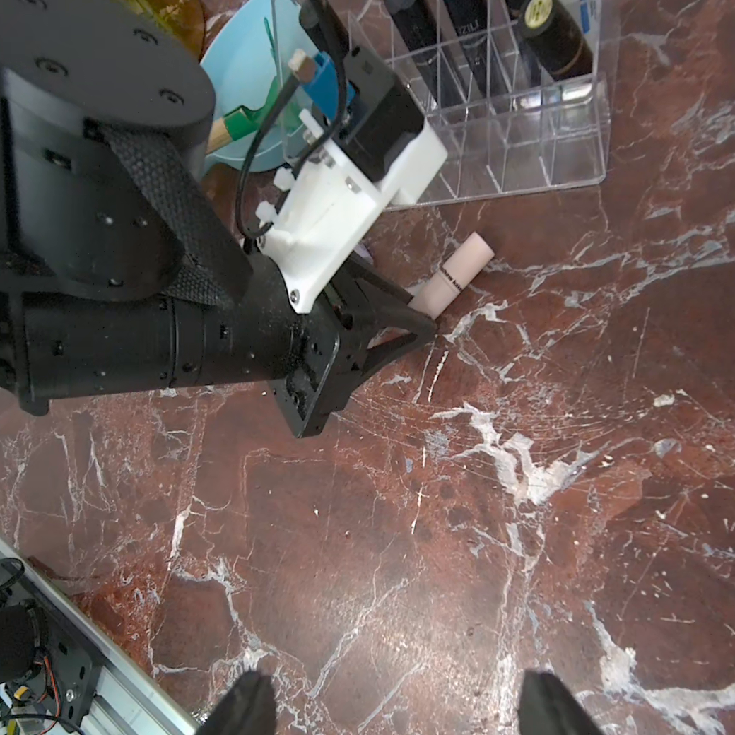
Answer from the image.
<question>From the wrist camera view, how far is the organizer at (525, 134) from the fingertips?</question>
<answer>299 millimeters.</answer>
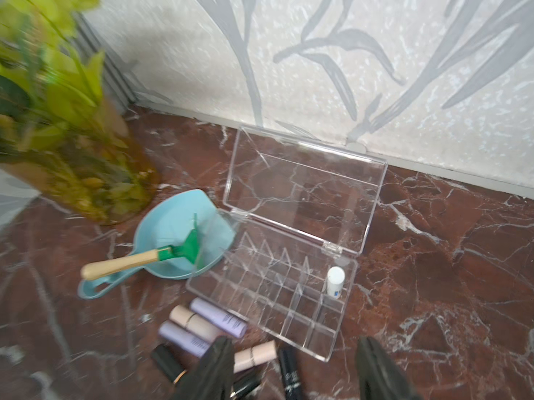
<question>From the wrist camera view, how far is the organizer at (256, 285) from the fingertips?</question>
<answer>264 millimeters.</answer>
